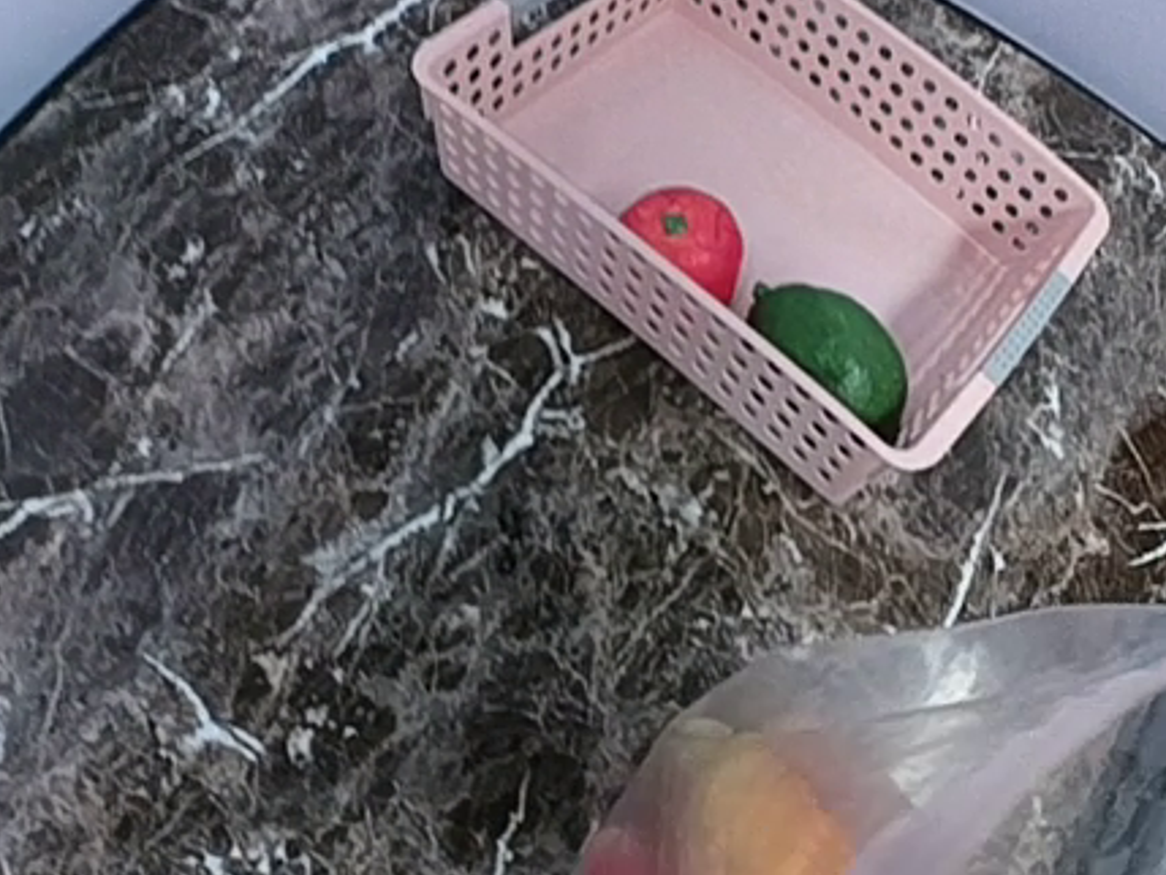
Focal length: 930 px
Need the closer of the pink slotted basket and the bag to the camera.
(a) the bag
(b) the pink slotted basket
(a) the bag
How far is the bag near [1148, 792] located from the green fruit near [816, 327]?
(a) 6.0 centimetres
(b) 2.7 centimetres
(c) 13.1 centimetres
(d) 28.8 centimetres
(d) 28.8 centimetres
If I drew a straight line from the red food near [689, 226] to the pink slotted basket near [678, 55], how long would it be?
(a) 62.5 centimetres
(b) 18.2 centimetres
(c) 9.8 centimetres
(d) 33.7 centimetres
(b) 18.2 centimetres
